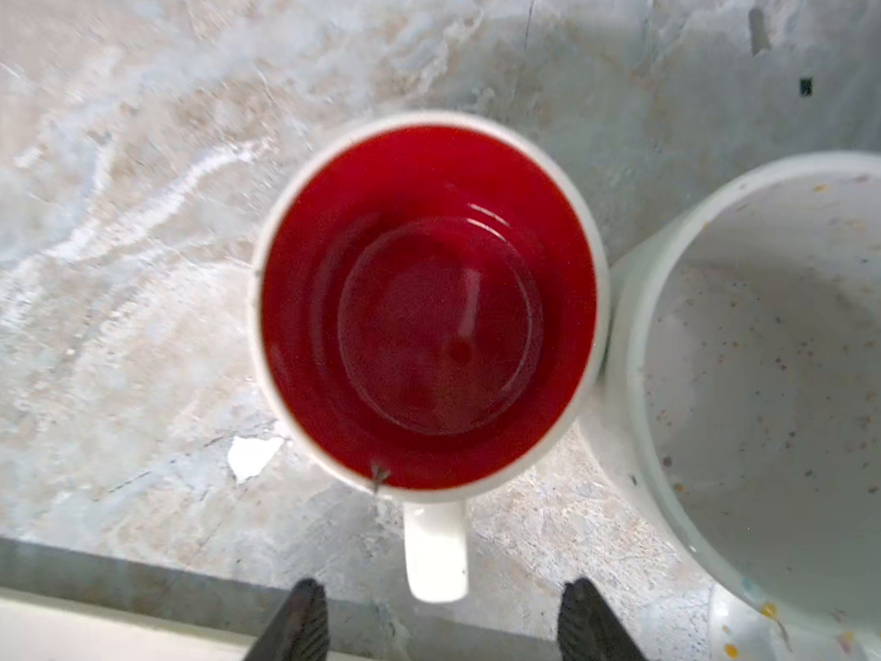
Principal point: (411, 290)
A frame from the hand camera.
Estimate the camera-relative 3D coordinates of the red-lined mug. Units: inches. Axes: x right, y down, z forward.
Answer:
(-0.1, -0.3, 7.8)
